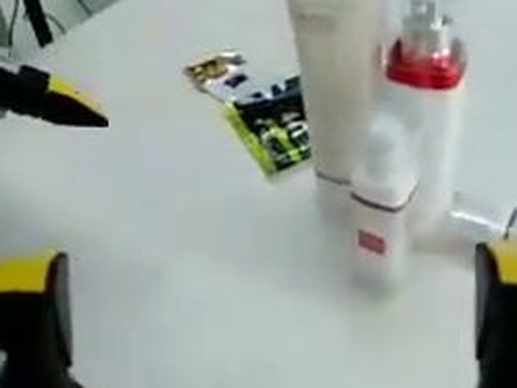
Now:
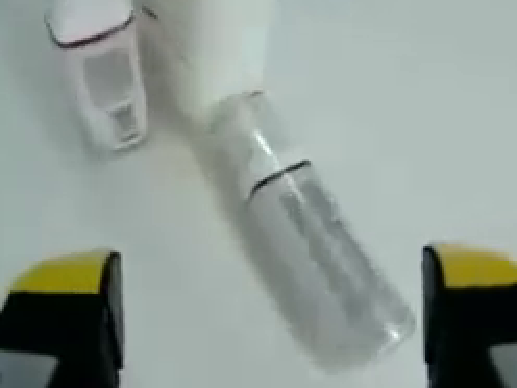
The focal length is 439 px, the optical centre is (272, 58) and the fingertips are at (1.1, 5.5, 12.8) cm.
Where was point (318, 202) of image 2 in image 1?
out of view
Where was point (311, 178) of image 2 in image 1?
out of view
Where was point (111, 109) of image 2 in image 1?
[405, 248]
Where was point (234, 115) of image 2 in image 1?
[450, 216]
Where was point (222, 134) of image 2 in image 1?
[450, 232]
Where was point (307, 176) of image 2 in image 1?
out of view
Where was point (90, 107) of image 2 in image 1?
[402, 254]
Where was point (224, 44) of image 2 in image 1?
[446, 172]
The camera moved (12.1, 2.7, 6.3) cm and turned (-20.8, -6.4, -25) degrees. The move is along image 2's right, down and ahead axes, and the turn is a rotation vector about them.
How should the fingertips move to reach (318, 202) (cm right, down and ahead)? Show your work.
Same point in image 1: out of view, so can't triangulate
Depth by eye ≈ 15.9 cm
Right of the camera ≈ 1.8 cm
Down from the camera ≈ 5.4 cm
Offset = (right, down, depth) − fingertips = (1.8, 5.4, 15.9) − (1.1, 5.5, 12.8) = (0.7, -0.1, 3.1) cm
Between the fingers? no
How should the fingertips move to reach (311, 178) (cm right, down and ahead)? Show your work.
Same point in image 1: out of view, so can't triangulate
Depth by eye ≈ 16.5 cm
Right of the camera = (x − centre x) × depth / focal length = (311 − 272) × 16.5 / 439 = 1.5 cm
Down from the camera = (y − centre y) × depth / focal length = (178 − 58) × 16.5 / 439 = 4.5 cm
Offset = (right, down, depth) − fingertips = (1.5, 4.5, 16.5) − (1.1, 5.5, 12.8) = (0.4, -1.0, 3.7) cm
Between the fingers? no
